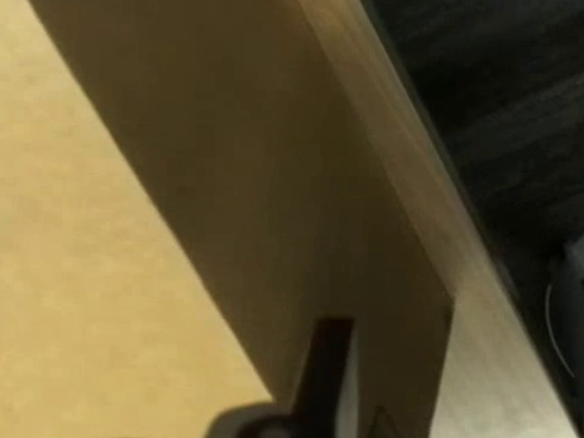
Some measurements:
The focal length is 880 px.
Compute the depth of the spot at (266, 324) in camera coordinates. (in cm) 35.5
Between the spot at (7, 282) and the spot at (399, 269), what's closest to the camera? spot at (7, 282)
Does the spot at (166, 273) fall at a range of less than 15 cm from the camera? nope
Could you tell me how far apart the spot at (399, 269) and the spot at (266, 324) really are, in cm? 18.4
I want the one farther from the camera, the spot at (111, 215) or the spot at (435, 5). spot at (435, 5)
Can you tell how far the spot at (498, 136) is from the camera, in cm? 128.2
